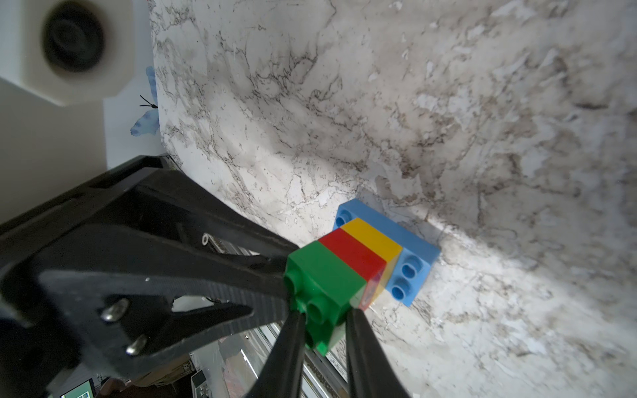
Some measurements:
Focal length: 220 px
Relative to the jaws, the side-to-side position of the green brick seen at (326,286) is 2 mm right.
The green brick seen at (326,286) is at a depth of 91 mm.
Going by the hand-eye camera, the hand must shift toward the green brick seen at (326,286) up.
